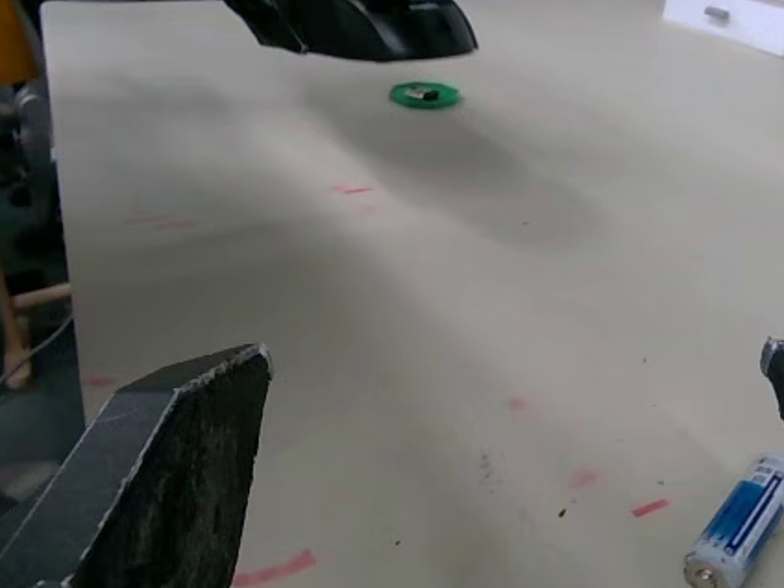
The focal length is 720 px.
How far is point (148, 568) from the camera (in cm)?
6.4
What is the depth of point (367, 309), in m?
0.27
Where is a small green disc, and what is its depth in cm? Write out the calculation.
Location: (422, 98)
Edges: (391, 96), (459, 96)
Span in pixels = 459 - 391 = 68 px
True span ≈ 4.7 cm
Distance = focal length * true span / span in pixels = 720 * 4.7 / 68 = 49.8 cm
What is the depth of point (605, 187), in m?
0.38
